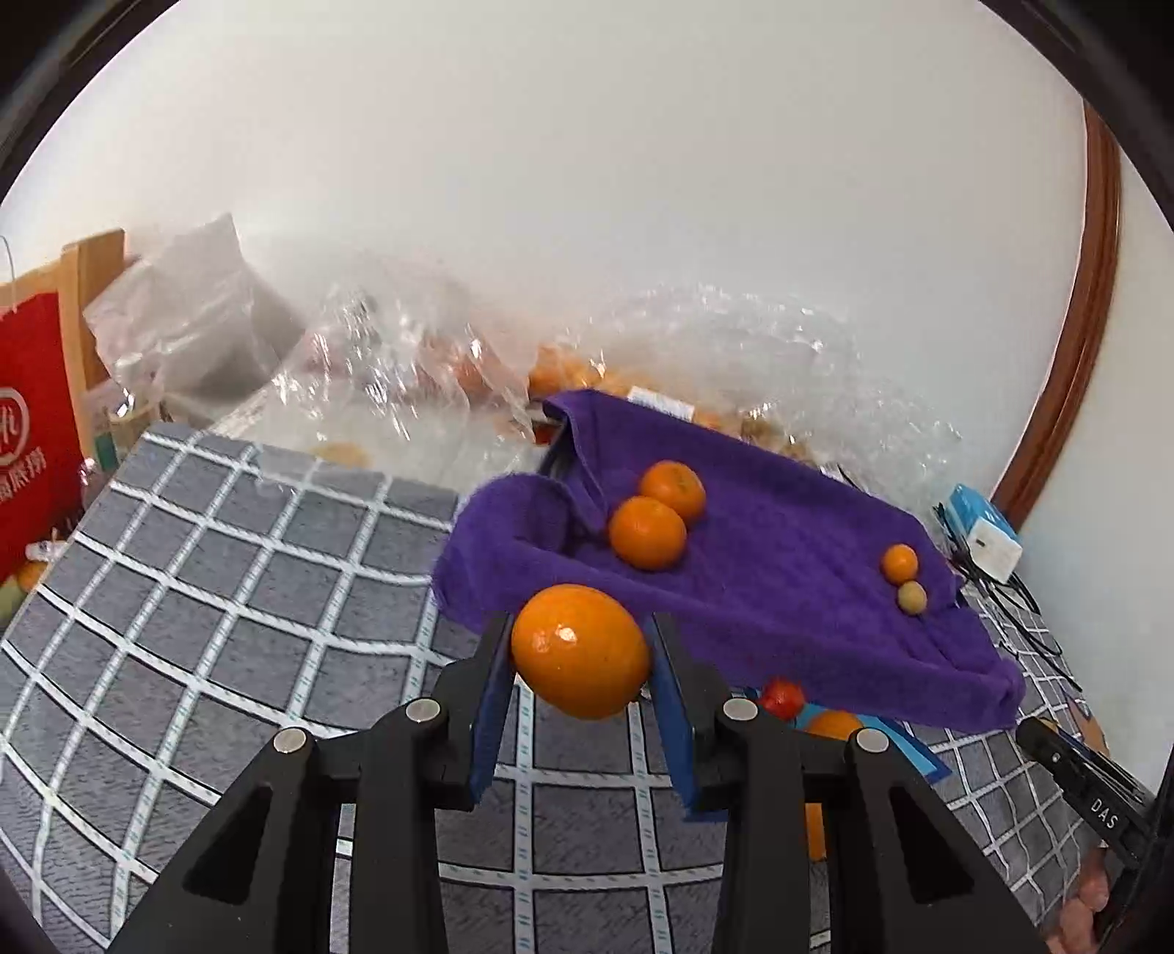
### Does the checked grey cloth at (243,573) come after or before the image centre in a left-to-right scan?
Before

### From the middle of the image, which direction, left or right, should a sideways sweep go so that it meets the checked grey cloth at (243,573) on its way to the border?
Left

